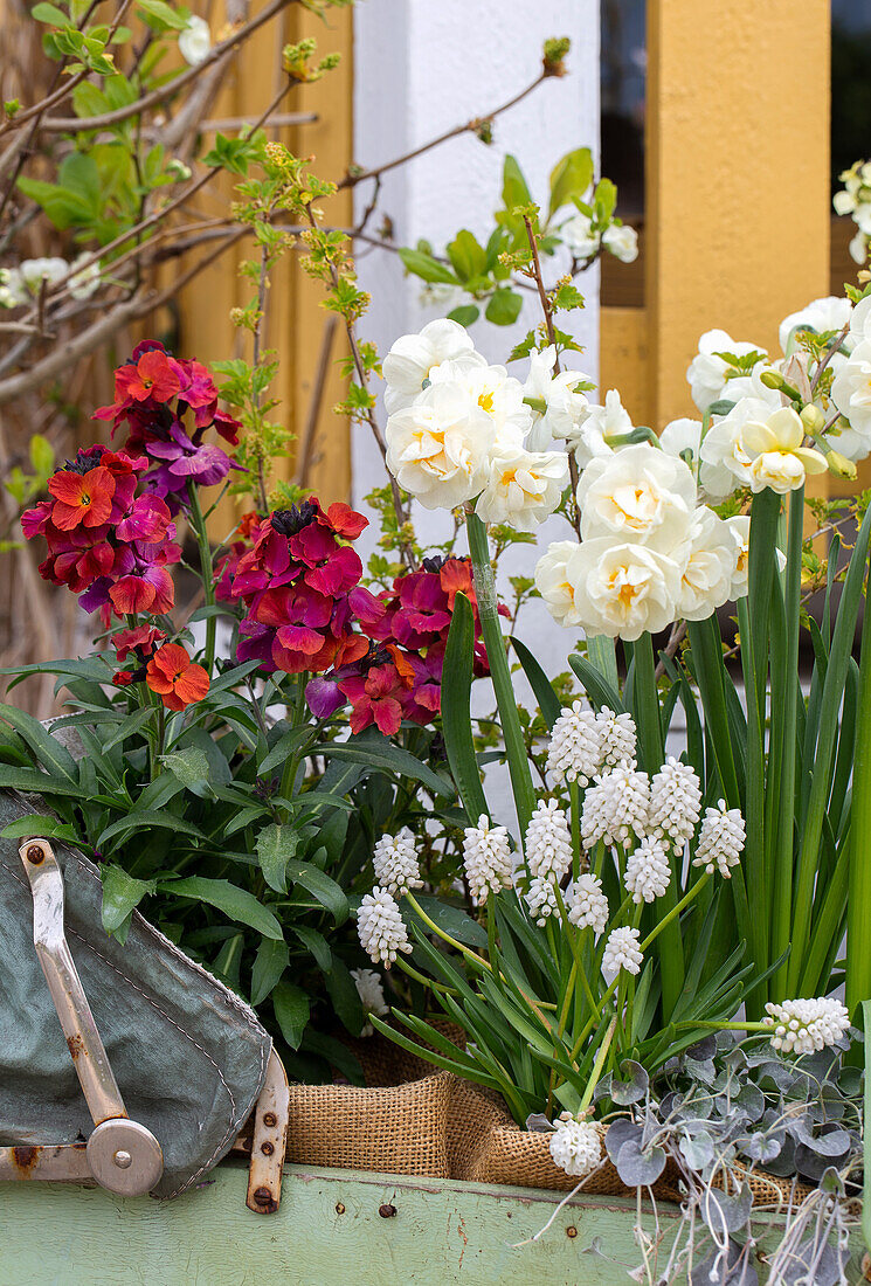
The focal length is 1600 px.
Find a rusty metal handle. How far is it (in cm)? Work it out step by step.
Position in the image: (90, 1059)
Edge pixels: (26, 841), (133, 1194)
Span in the image = sqrt((133 - 26)^2 + (1194 - 841)^2) = 369 px
Actual span ≈ 14.1 cm
Depth = focal length * actual span / span in the image = 1600 * 14.1 / 369 = 61.1 cm
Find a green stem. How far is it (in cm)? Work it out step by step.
Position in the image: (788, 749)
Edge pixels: (780, 997), (799, 488)
Span in the image = sqrt((799 - 780)^2 + (997 - 488)^2) = 509 px
Actual span ≈ 20.9 cm
Depth = focal length * actual span / span in the image = 1600 * 20.9 / 509 = 65.7 cm
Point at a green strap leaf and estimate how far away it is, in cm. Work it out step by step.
Position in the image: (462, 710)
Edge pixels: (457, 594), (472, 823)
Span in the image = sqrt((472 - 457)^2 + (823 - 594)^2) = 229 px
Actual span ≈ 9.8 cm
Depth = focal length * actual span / span in the image = 1600 * 9.8 / 229 = 68.5 cm
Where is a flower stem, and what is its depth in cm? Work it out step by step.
Position in the image: (499, 670)
Edge pixels: (471, 513), (525, 835)
Span in the image = sqrt((525 - 471)^2 + (835 - 513)^2) = 326 px
Actual span ≈ 13.6 cm
Depth = focal length * actual span / span in the image = 1600 * 13.6 / 326 = 66.7 cm
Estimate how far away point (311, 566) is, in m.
0.658
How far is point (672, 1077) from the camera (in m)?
0.652
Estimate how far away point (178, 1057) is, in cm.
64.5
